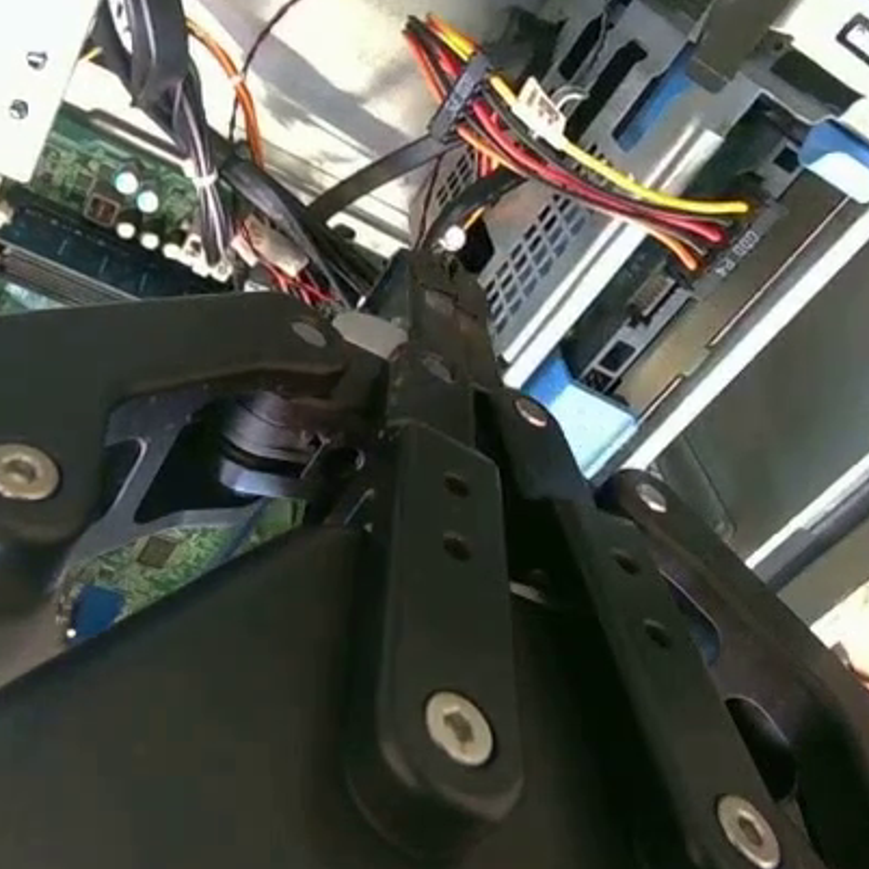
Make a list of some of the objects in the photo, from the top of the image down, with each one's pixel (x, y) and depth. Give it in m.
- white cable connector: [532, 104], 0.179 m
- green circuit board: [78, 167], 0.305 m
- white cable connector: [256, 243], 0.273 m
- green circuit board: [154, 567], 0.423 m

